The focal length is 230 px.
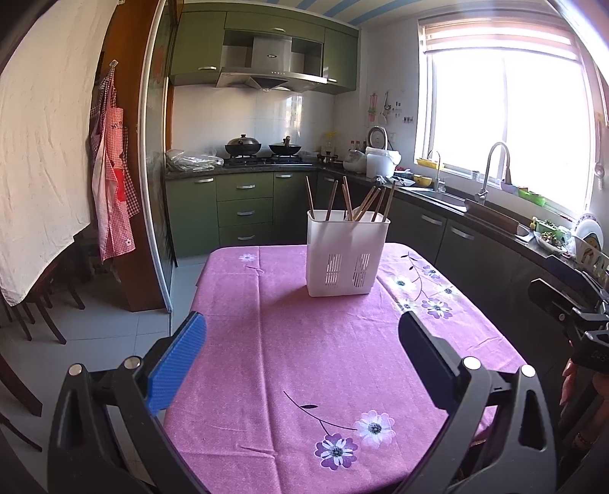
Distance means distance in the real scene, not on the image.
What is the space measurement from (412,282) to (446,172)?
52.21 inches

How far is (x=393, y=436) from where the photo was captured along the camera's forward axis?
0.196 metres

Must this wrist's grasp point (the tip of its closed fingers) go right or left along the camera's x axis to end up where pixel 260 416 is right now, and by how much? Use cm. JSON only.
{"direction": "left", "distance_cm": 4.9}

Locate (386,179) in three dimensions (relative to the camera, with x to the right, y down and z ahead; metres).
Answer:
(0.562, -0.461, 1.424)

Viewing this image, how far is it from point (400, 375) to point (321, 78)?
85.72 inches

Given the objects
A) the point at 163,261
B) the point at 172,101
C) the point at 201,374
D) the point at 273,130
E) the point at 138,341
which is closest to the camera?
the point at 201,374

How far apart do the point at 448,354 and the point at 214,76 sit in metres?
2.220

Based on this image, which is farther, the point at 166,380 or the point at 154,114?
the point at 154,114

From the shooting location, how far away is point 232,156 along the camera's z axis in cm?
189.4

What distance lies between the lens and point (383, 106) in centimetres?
175.2

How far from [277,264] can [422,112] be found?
1.789 metres

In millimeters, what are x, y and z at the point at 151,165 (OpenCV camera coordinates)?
(-930, -520, 1164)

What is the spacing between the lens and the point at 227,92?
5.906 feet

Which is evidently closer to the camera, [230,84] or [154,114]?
[154,114]

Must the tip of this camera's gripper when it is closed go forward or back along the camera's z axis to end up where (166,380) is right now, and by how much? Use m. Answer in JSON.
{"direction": "back", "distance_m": 0.062}

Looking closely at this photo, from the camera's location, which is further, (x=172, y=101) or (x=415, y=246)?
(x=172, y=101)

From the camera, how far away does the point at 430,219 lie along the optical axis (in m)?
1.008

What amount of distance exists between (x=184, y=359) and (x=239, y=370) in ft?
0.768

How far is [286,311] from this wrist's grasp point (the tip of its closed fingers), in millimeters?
290

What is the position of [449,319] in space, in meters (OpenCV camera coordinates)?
(0.295, 0.141, 0.385)

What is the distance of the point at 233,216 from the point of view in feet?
6.066

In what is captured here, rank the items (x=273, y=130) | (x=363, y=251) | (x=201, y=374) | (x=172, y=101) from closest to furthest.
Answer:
1. (x=201, y=374)
2. (x=363, y=251)
3. (x=172, y=101)
4. (x=273, y=130)

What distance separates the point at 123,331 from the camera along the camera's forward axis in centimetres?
108.2

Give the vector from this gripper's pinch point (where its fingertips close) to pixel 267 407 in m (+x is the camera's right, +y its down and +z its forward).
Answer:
(-0.042, 0.159, 0.107)

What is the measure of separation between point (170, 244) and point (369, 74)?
7.989 ft

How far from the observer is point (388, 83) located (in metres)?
1.611

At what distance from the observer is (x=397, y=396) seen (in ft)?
0.820
